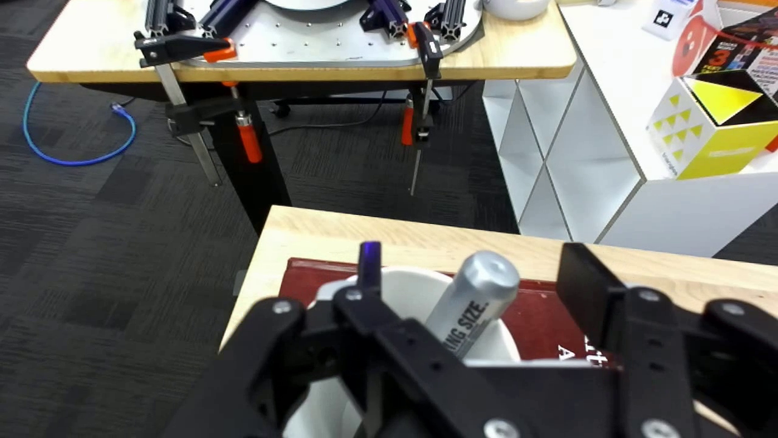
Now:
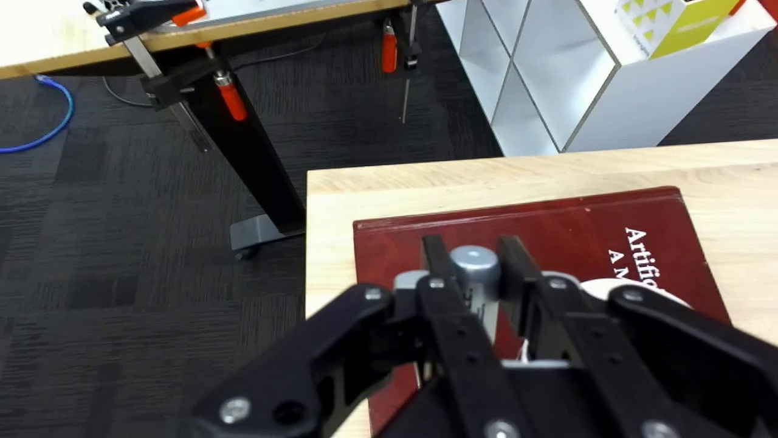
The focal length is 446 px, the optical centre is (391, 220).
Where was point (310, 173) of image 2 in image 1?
[274, 207]
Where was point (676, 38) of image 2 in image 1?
[706, 162]
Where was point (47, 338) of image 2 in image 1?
[33, 346]
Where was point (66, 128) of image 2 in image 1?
[122, 154]
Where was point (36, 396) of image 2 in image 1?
[0, 403]
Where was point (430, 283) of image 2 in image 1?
on the gripper
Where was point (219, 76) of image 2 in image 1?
[240, 116]
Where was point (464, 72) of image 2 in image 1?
[500, 169]
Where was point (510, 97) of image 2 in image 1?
[539, 198]
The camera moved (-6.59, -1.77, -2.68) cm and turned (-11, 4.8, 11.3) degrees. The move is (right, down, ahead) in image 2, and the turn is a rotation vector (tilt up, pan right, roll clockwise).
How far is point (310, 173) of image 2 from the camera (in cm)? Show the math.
Match in image 1: (274, 207)
Lens distortion: small
Without the rotation = (274, 207) rotated by (11, -4.8, -11.3) degrees = (221, 147)
Shift in x = 221 - 310 = -89 px
Pixels from centre = 221 - 391 = -170 px
Depth = (focal length * move right - pixels from centre * move ahead) / shift = (446 * (-6.59) - (-170) * (-2.68)) / (-89) = (-2939.14 - 455.6) / (-89) = -3394.74 / (-89) = 38.1 cm
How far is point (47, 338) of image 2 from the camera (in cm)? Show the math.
Match in image 1: (33, 346)
Lens distortion: small
Without the rotation = (33, 346) rotated by (11, -4.8, -11.3) degrees = (13, 335)
Shift in x = 13 - 47 = -34 px
Pixels from centre = 13 - 391 = -378 px
Depth = (focal length * move right - pixels from centre * move ahead) / shift = (446 * (-6.59) - (-378) * (-2.68)) / (-34) = (-2939.14 - 1013.04) / (-34) = -3952.18 / (-34) = 116.2 cm
